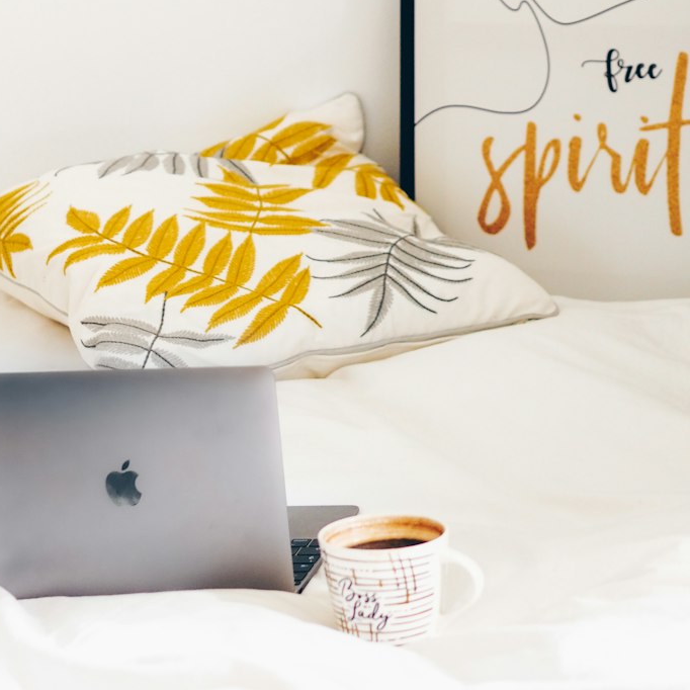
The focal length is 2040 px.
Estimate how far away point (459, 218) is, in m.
2.598
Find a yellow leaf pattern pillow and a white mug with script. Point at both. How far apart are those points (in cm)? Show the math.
Yellow leaf pattern pillow: pixel (240, 255), depth ≈ 223.2 cm
White mug with script: pixel (393, 575), depth ≈ 154.0 cm
Offset in the image plane ≈ 22.2 cm
Depth offset = 223.2 - 154.0 = 69.2 cm
Distance = √(offset in the image plane² + depth offset²) = √(22.2² + 69.2²) = 72.7 cm
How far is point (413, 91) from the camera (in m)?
2.597
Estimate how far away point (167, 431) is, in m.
1.644
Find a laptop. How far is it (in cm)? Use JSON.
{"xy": [135, 484], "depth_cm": 164.9}
